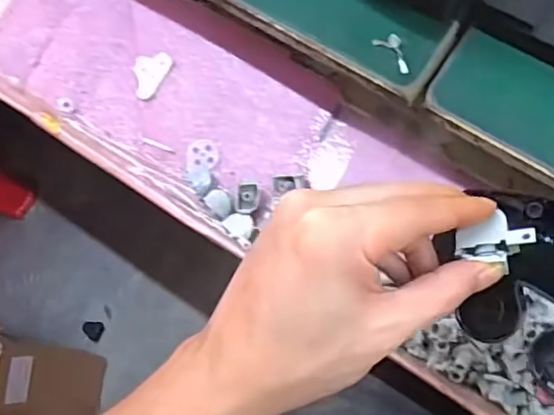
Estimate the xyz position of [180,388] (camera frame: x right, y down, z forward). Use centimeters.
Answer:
(-4.3, 8.2, 26.4)

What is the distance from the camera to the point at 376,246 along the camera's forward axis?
235mm

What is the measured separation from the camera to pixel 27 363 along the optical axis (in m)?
0.90

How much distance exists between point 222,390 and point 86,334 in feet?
3.28

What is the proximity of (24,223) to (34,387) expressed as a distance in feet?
1.52

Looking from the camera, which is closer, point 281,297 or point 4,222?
point 281,297

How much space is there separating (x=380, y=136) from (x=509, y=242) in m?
0.24

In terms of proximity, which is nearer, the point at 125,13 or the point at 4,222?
the point at 125,13

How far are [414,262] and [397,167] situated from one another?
0.20 m

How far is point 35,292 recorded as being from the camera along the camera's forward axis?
1.23 metres

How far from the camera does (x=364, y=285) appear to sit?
23.4cm

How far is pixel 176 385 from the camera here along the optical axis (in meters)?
0.27

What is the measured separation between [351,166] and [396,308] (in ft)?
0.86

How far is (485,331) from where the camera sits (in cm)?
28.9

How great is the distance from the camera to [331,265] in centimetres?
22.6

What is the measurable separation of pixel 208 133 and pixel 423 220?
1.027 ft

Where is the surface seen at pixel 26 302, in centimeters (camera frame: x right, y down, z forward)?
(-51.2, 19.6, 122.3)

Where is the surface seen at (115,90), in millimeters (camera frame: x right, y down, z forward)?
(-148, -107, 560)

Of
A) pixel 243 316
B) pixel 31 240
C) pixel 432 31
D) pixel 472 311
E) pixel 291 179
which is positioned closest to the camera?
pixel 243 316

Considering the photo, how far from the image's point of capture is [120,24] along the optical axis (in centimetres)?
57.3

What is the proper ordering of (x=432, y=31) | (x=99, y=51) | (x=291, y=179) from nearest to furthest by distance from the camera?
1. (x=432, y=31)
2. (x=291, y=179)
3. (x=99, y=51)

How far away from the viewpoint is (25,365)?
2.936 feet
